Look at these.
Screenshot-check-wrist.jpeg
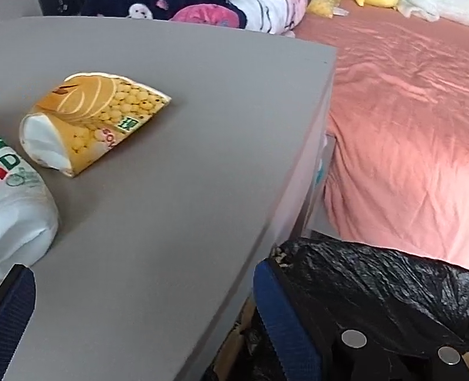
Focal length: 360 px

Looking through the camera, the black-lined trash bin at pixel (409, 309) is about 28.1 centimetres away.
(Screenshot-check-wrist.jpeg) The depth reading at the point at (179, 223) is 19.4 centimetres.
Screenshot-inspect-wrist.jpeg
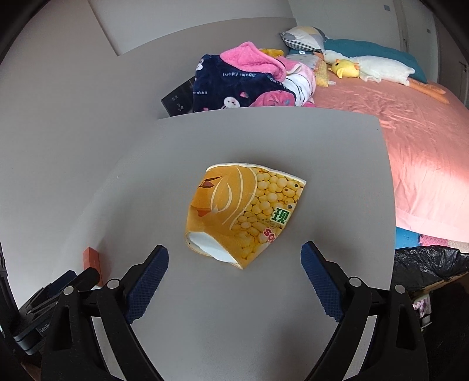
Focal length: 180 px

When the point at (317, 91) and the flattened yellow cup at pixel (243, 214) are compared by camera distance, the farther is the point at (317, 91).
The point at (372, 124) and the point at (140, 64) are 50.7 centimetres apart.
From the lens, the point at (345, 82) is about 78.1 centimetres away.
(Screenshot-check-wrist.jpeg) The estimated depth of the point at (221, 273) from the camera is 17.5 centimetres.
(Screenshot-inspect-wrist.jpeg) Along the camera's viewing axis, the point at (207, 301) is 12.5 centimetres out.
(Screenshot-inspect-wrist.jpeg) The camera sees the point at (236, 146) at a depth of 22.4 centimetres.
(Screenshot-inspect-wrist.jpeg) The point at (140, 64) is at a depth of 31.4 centimetres.
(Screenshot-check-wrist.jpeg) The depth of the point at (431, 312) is 27.6 centimetres.
